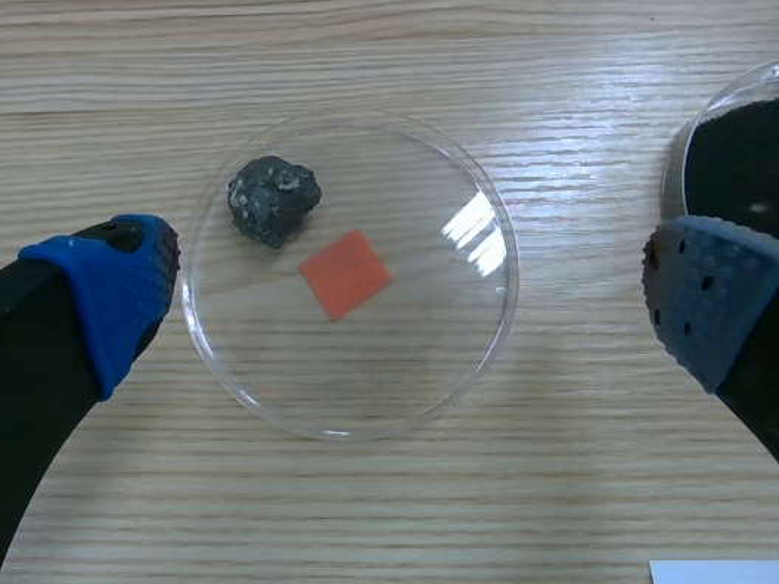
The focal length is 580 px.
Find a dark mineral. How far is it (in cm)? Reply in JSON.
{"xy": [273, 192], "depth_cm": 15.3}
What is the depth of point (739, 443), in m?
0.152
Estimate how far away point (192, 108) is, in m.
0.185
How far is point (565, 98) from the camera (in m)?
0.181
